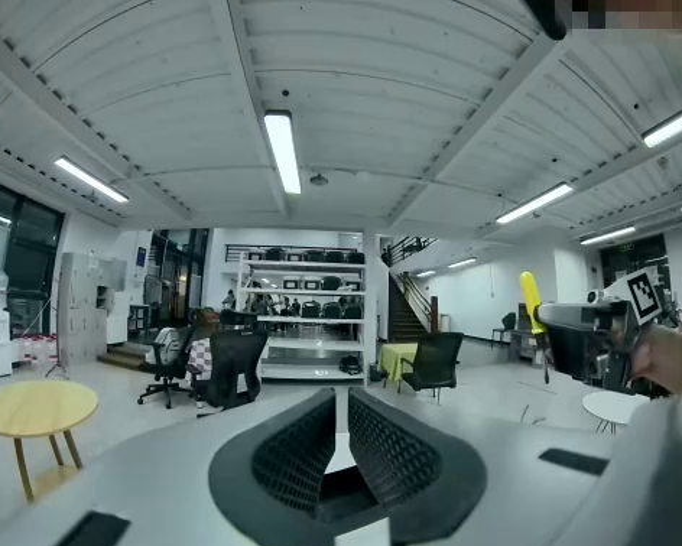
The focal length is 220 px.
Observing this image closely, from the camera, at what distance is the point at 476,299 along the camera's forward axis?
5.341 metres

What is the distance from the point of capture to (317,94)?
4.989 ft

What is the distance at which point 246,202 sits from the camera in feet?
11.130

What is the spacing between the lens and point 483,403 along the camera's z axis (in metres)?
2.183

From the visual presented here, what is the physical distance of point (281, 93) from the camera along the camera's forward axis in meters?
1.479

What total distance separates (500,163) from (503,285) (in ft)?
11.499

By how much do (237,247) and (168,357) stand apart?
377.5cm

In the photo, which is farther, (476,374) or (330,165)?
(476,374)

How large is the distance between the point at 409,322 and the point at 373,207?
3.002m

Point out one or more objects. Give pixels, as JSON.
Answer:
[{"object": "yellow screwdriver", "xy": [532, 298]}, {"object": "round wooden table", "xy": [35, 410]}]

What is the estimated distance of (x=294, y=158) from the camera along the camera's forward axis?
6.076 ft

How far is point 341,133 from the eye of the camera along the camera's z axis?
6.510ft

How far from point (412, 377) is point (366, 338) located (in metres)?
1.479

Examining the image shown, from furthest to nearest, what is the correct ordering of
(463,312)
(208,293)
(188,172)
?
(463,312), (208,293), (188,172)

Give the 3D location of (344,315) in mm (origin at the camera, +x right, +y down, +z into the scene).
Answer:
(57, 661, 3326)

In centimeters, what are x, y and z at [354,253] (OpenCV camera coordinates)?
(22.8, -32.4, 359.3)

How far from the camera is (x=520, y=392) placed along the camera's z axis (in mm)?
2288
